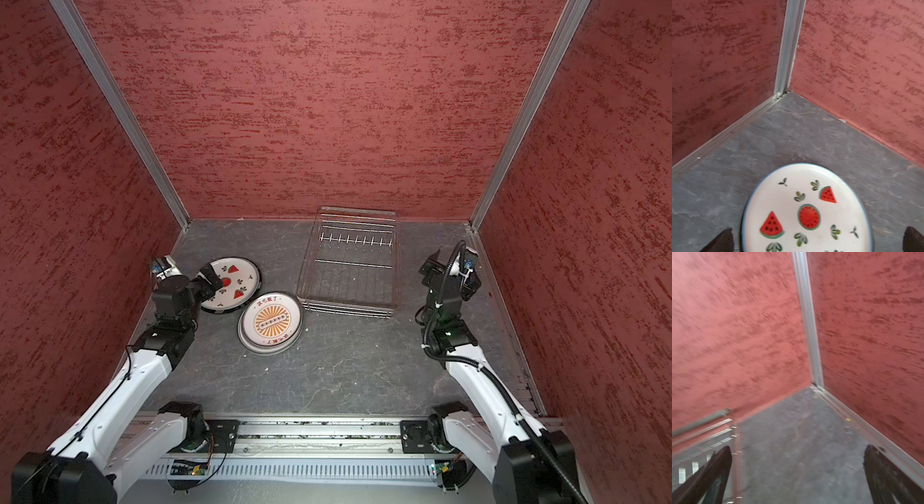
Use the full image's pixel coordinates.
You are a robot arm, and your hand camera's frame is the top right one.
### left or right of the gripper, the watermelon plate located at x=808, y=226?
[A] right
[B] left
B

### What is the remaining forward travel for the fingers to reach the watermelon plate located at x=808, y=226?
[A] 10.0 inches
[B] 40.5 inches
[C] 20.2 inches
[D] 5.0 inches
D

